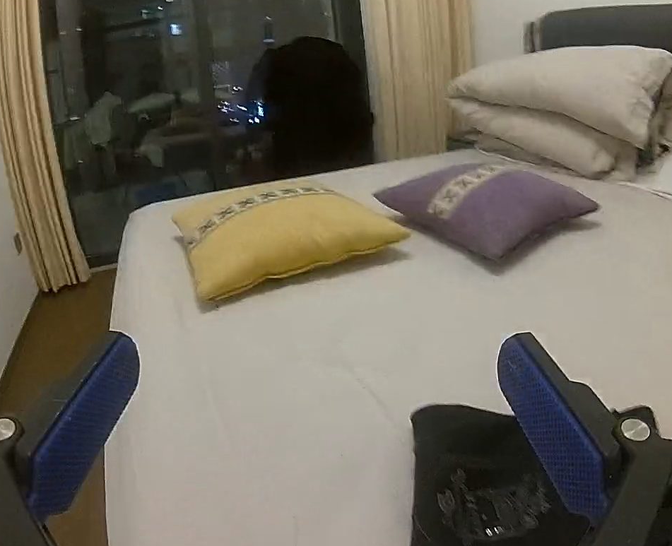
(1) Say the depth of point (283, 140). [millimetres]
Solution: I'd say 2437 millimetres.
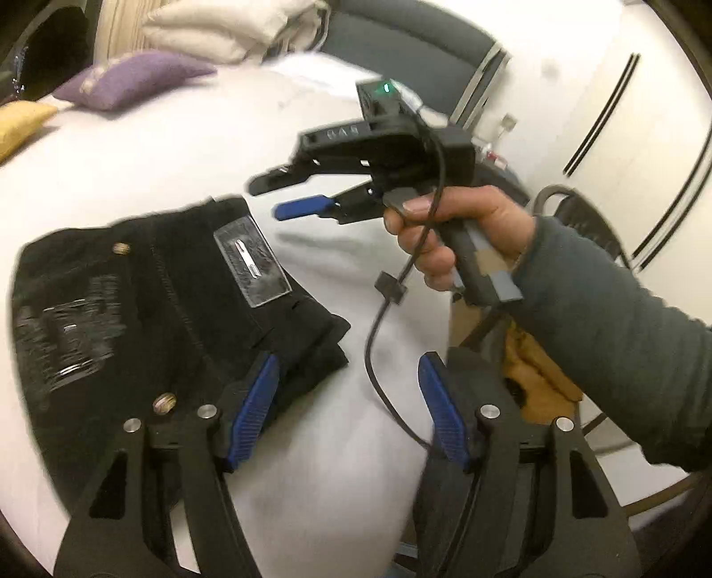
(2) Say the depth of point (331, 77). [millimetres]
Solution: I'd say 1022 millimetres.
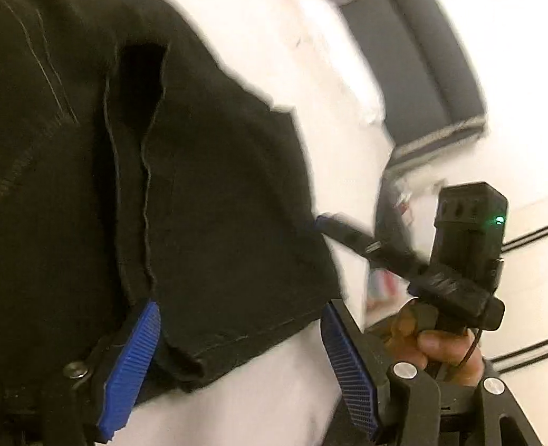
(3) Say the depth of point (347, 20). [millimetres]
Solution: I'd say 1607 millimetres.
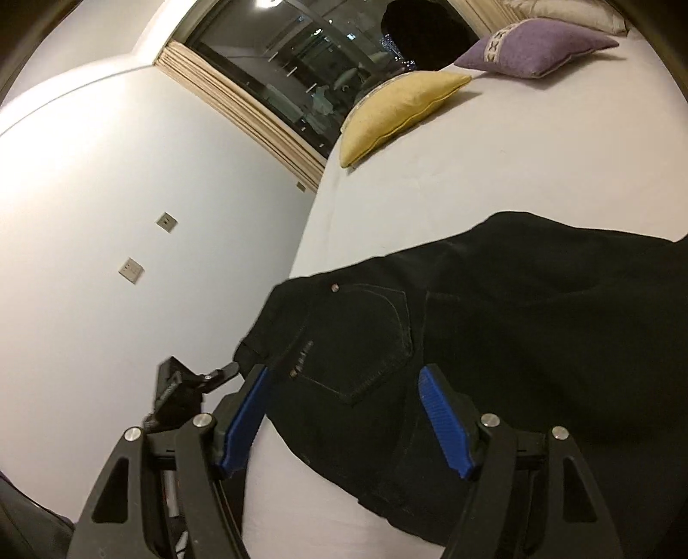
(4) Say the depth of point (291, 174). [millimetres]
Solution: I'd say 2234 millimetres.
